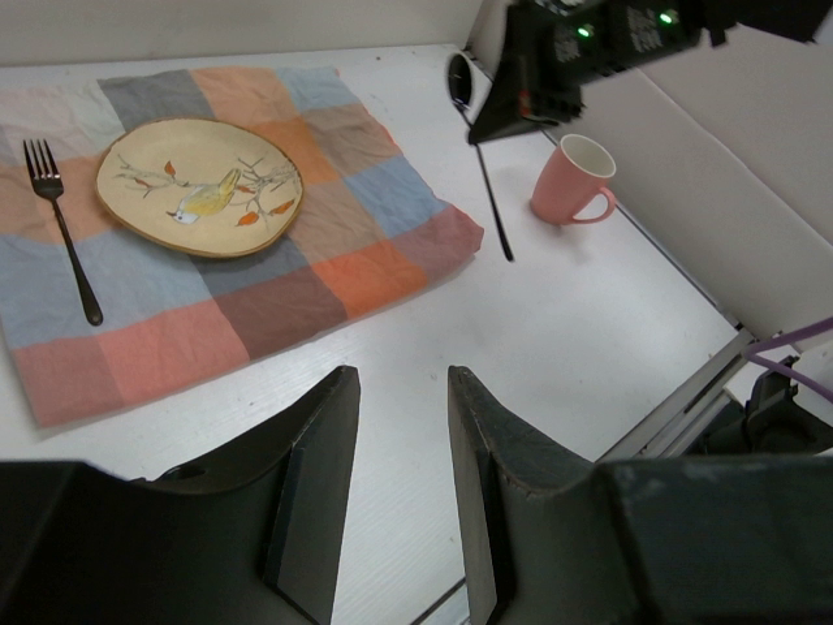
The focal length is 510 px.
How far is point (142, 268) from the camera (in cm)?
46.4
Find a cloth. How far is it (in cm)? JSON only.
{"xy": [371, 240], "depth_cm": 57.6}
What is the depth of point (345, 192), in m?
0.604
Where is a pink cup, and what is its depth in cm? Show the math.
Location: (577, 175)
Edges: (565, 224), (595, 142)
Size in the image = √((595 - 565)² + (224 - 142)²) = 87 px
Physical size ≈ 11.4 cm
Distance = focal length · physical size / size in the image = 510 · 11.4 / 87 = 66.8 cm
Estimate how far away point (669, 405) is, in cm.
60.1
